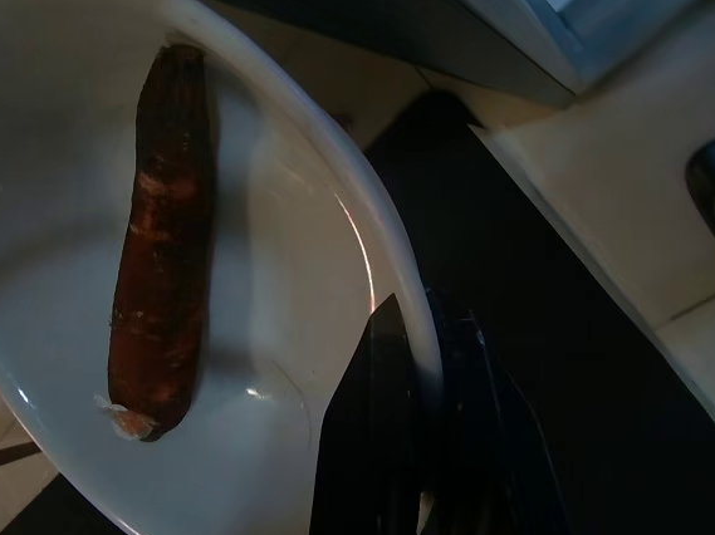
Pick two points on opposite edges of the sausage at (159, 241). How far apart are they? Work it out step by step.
True size ≈ 2.3 cm
Opposite edges: (125, 239), (213, 246)
Apparent size = √((213 - 125)² + (246 - 239)²) = 88 px
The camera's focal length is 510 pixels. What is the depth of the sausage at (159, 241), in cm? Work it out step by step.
Depth = focal length × true size / apparent size = 510 × 2.3 / 88 = 13.3 cm
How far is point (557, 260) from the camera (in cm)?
65.0
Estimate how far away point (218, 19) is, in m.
0.074
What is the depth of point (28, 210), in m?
0.148
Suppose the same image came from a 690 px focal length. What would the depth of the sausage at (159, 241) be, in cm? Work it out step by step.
Depth = focal length × true size / apparent size = 690 × 2.3 / 88 = 18.0 cm
